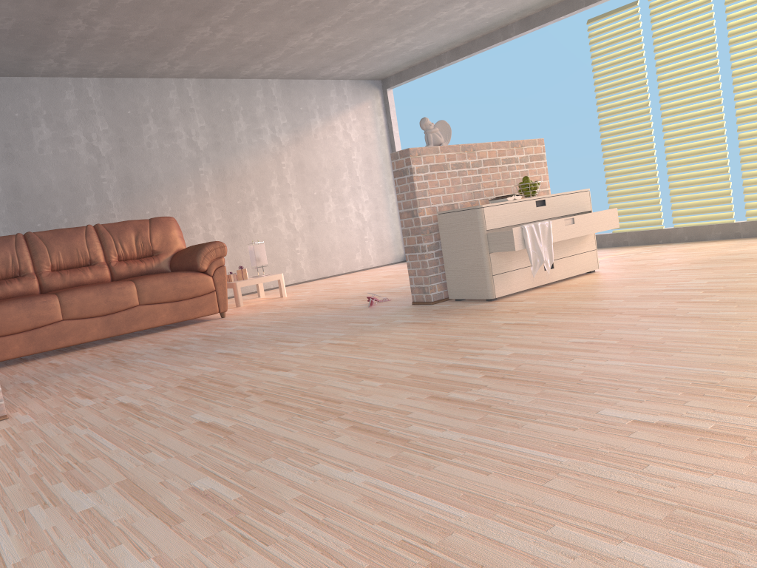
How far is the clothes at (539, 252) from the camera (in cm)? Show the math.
Edges: (537, 222), (548, 273)
True size ≈ 32.7 cm
Size in pixels = sqrt((548 - 537)^2 + (273 - 222)^2) = 52 px
Focal length ≈ 660 px
Distance from the camera = focal length * true size / size in pixels = 660 * 32.7 / 52 = 415.0 cm
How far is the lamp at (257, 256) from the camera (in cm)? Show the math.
Edges: (258, 241), (264, 275)
True size ≈ 35.2 cm
Size in pixels = sqrt((264 - 258)^2 + (275 - 241)^2) = 35 px
Distance from the camera = focal length * true size / size in pixels = 660 * 35.2 / 35 = 663.8 cm
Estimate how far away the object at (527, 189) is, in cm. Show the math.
Edges: (518, 189), (539, 189)
True size ≈ 15.5 cm
Size in pixels = 539 - 518 = 21 px
Distance from the camera = focal length * true size / size in pixels = 660 * 15.5 / 21 = 487.1 cm
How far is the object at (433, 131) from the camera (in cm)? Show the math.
Edges: (421, 128), (451, 128)
True size ≈ 21.1 cm
Size in pixels = 451 - 421 = 30 px
Distance from the camera = focal length * true size / size in pixels = 660 * 21.1 / 30 = 464.2 cm
